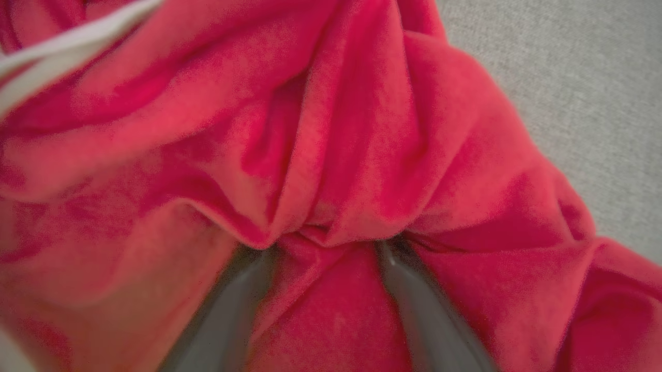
**Question:** how far away is point (x=545, y=100) from the camera in this shot
In centimeters, please.
**Answer:** approx. 9.2 centimeters

**Question:** From this vantage point, how far off is point (x=605, y=46)? In centimeters, please.
**Answer:** approx. 9.6 centimeters

**Question:** Tell me the distance from the viewpoint to point (x=551, y=97). In centimeters, please.
**Answer:** approx. 9.3 centimeters

**Question:** Point (x=525, y=104): more than 20 centimeters from the lens or not?
**Answer:** nope

**Question:** how far away is point (x=558, y=24) from the camera in this shot
In centimeters, please.
**Answer:** approx. 9.4 centimeters

